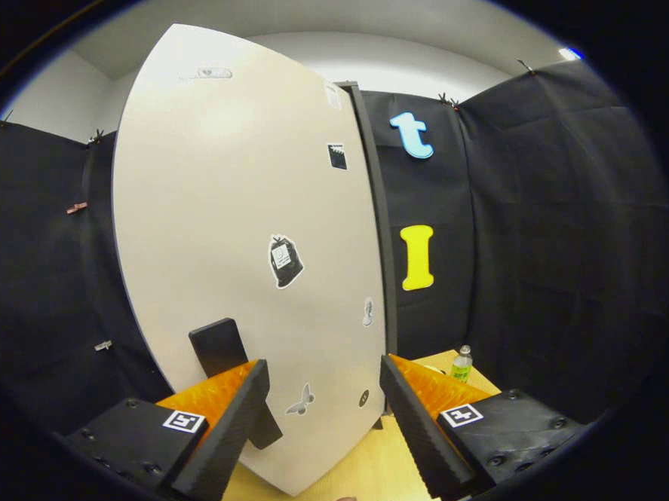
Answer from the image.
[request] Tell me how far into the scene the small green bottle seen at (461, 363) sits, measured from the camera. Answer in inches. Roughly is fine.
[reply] about 23 inches
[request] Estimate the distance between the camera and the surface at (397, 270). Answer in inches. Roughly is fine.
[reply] about 39 inches
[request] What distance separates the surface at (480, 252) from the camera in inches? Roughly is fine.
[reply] about 39 inches
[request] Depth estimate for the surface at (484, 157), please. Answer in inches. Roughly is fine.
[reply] about 34 inches
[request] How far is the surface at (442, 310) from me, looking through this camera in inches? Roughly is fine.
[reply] about 42 inches
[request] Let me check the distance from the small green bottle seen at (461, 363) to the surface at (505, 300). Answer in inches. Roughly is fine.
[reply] about 20 inches
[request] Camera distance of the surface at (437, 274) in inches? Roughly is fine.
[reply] about 40 inches
